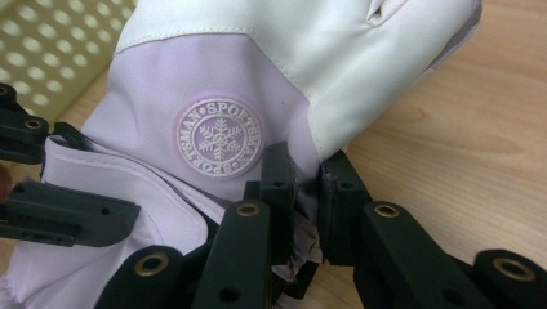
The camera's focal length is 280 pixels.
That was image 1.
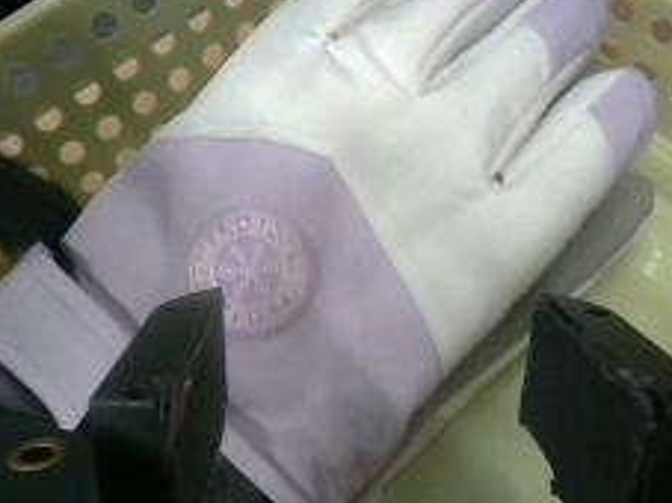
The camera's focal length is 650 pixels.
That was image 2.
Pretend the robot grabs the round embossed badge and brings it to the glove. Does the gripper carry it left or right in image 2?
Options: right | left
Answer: right
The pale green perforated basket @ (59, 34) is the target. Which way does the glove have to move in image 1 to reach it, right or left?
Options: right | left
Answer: left
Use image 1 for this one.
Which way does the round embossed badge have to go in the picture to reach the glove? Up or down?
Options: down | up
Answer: up
